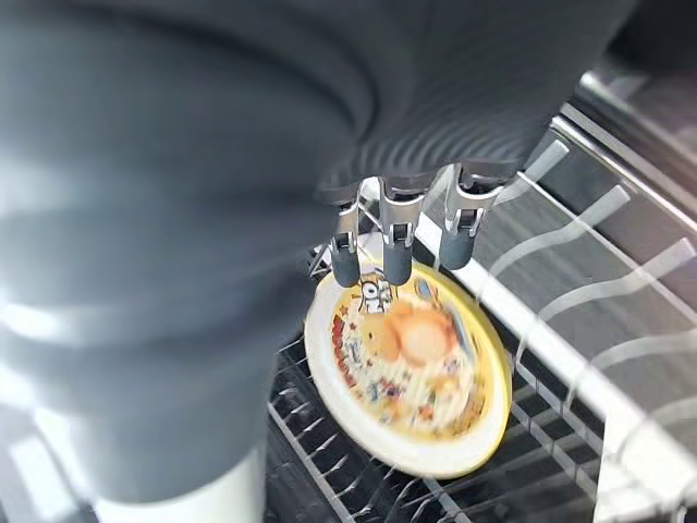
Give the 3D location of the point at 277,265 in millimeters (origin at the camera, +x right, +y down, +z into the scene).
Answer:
(-12, -3, 73)

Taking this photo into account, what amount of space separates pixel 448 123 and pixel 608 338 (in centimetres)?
26.0

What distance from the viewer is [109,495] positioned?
8.7cm

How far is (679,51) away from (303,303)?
9.25 inches

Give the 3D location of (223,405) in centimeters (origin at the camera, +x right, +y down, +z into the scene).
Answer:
(-2.6, 3.1, 8.3)

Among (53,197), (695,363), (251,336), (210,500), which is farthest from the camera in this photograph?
(695,363)

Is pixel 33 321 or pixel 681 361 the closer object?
pixel 33 321

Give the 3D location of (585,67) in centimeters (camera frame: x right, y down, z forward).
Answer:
(5.2, -4.4, 7.1)

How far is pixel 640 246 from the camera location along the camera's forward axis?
0.733ft

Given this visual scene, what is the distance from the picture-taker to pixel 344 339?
321mm

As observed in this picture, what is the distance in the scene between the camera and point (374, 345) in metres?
0.311

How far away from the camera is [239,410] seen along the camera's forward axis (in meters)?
0.087

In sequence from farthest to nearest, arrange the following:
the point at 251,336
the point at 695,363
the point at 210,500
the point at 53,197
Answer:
1. the point at 695,363
2. the point at 210,500
3. the point at 251,336
4. the point at 53,197

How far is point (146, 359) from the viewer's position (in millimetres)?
66

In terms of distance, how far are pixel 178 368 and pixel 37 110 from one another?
0.154ft

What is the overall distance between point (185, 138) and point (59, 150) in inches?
0.64

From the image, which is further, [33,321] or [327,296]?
[327,296]

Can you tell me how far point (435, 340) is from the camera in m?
0.283

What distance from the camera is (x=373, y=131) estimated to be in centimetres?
7.3

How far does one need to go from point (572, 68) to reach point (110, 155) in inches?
3.40

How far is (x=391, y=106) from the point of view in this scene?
0.068 meters

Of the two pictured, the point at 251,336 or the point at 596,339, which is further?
the point at 596,339

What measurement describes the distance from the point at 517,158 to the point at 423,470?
11.11 inches
